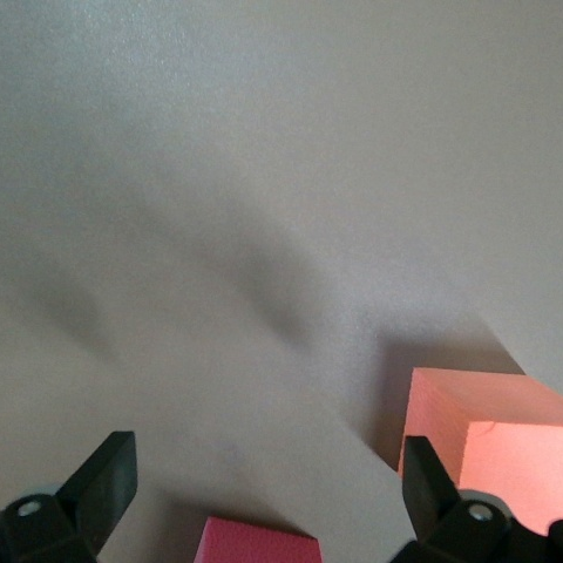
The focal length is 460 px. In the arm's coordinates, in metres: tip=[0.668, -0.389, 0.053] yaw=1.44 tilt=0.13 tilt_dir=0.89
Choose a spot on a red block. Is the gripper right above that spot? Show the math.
Red block: at (229, 542)
Where the gripper would land: (264, 396)
Offset right in the picture ~ -0.020 m
Offset up in the picture ~ -0.066 m
Picture right, in the arm's axes = (cos(yaw), sin(yaw)) = (cos(1.44), sin(1.44)) = (0.130, 0.991)
Picture up, in the arm's axes = (-sin(yaw), cos(yaw)) = (-0.991, 0.130)
Move = offset right * picture right + offset up * picture up = -0.020 * (0.130, 0.991) + (-0.066) * (-0.991, 0.130) = (0.063, -0.028) m
Goal = tip + move = (0.668, -0.389) + (0.063, -0.028) = (0.731, -0.417) m
Length of the move = sqrt(0.063**2 + (-0.028)**2) = 0.069 m
Lined up (within 0.02 m)? 0.069 >= 0.02, so no
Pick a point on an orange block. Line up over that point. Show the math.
Orange block: at (513, 440)
Where the gripper would land: (264, 396)
Offset right in the picture ~ 0.091 m
Offset up in the picture ~ 0.002 m
Picture right, in the arm's axes = (cos(yaw), sin(yaw)) = (cos(1.44), sin(1.44)) = (0.130, 0.991)
Picture up, in the arm's axes = (-sin(yaw), cos(yaw)) = (-0.991, 0.130)
Move = offset right * picture right + offset up * picture up = 0.091 * (0.130, 0.991) + 0.002 * (-0.991, 0.130) = (0.010, 0.090) m
Goal = tip + move = (0.668, -0.389) + (0.010, 0.090) = (0.678, -0.299) m
Length of the move = sqrt(0.010**2 + 0.090**2) = 0.091 m
Lined up before moving (within 0.02 m)? 0.091 >= 0.02, so no
